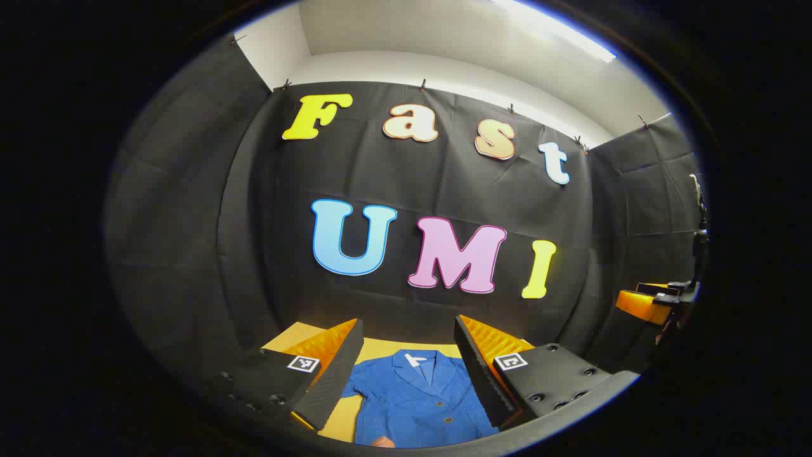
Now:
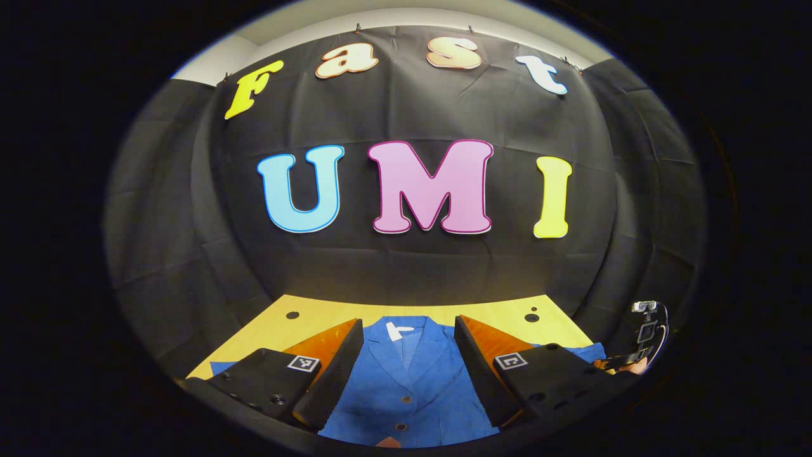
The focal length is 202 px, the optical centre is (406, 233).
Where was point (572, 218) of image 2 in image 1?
[550, 284]
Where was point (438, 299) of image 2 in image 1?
[445, 339]
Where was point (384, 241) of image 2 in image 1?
[412, 291]
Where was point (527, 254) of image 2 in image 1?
[514, 309]
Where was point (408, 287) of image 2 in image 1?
[422, 329]
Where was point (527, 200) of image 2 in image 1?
[521, 271]
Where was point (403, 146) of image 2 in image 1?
[445, 224]
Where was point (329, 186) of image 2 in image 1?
[378, 241]
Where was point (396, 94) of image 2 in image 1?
[447, 176]
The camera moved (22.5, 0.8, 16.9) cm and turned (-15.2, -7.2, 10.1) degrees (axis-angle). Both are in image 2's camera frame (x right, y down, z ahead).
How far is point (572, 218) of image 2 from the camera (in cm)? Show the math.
In image 1: (550, 284)
Lens distortion: too large to triangulate
Estimated depth ≈ 54.3 cm
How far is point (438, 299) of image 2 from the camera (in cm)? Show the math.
In image 1: (445, 339)
Lens distortion: too large to triangulate
Estimated depth ≈ 69.1 cm
